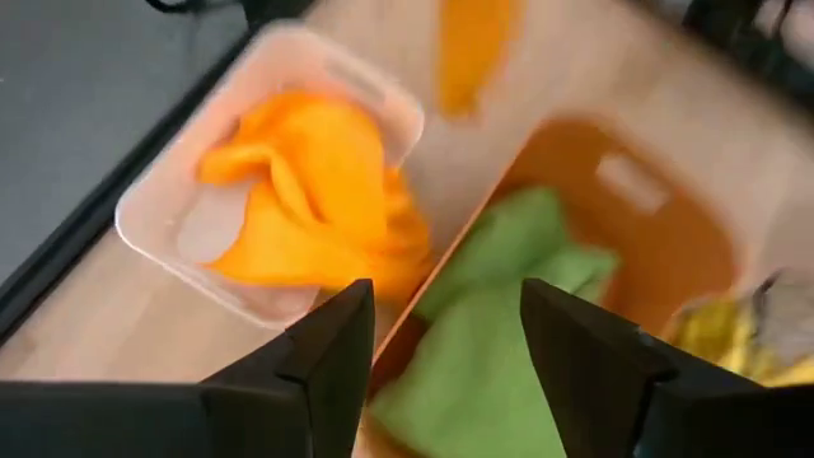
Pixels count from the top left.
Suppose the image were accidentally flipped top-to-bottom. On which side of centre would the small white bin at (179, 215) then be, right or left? left
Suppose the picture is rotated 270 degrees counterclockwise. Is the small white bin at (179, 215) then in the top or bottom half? top
